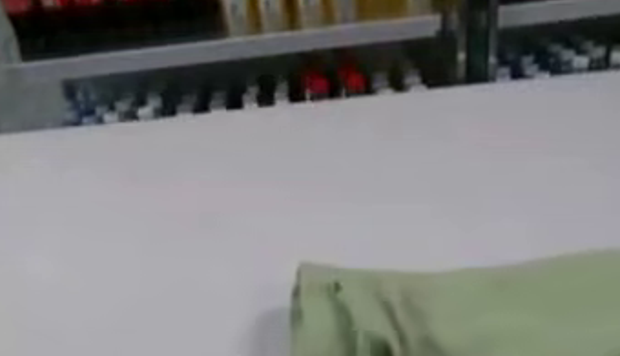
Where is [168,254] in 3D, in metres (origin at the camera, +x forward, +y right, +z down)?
(0.353, -0.083, 0.046)

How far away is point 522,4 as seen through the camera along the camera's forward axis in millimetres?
1232

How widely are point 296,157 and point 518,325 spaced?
0.231 metres

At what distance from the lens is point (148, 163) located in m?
0.472

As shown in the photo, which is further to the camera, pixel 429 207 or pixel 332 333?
pixel 429 207

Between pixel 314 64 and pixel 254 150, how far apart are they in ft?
3.234

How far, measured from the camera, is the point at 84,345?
11.15 inches

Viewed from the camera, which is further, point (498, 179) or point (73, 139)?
point (73, 139)

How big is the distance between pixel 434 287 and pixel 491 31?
980mm

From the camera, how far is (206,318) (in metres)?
0.294

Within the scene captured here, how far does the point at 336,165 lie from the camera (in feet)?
1.428

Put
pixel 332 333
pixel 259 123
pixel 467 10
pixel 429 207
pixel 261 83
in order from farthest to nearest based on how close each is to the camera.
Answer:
pixel 261 83 > pixel 467 10 > pixel 259 123 > pixel 429 207 > pixel 332 333

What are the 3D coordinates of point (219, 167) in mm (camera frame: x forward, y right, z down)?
(452, -67, -7)

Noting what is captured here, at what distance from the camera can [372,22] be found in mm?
1220

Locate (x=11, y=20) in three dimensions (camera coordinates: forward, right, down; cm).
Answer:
(123.4, -59.6, -31.0)

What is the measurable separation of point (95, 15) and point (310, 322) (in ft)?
3.695

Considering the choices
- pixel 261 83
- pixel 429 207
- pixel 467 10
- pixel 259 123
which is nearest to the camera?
pixel 429 207

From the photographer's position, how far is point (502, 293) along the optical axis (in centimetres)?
28.4

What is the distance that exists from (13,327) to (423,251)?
0.220m

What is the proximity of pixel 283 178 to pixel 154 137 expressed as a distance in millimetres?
149

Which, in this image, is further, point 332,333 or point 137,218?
point 137,218

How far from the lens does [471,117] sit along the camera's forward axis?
490 mm

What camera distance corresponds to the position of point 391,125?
0.491 m
